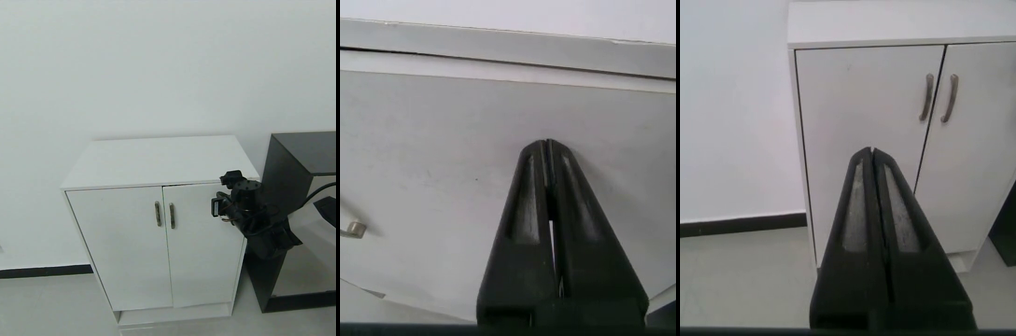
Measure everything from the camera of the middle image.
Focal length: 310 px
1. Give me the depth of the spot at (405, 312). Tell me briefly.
Depth: 89.2cm.
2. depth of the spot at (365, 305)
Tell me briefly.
87.9cm, roughly.
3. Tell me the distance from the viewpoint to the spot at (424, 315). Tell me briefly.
About 87.4cm.
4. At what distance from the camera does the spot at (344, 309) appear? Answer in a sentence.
It's about 88.1cm away.
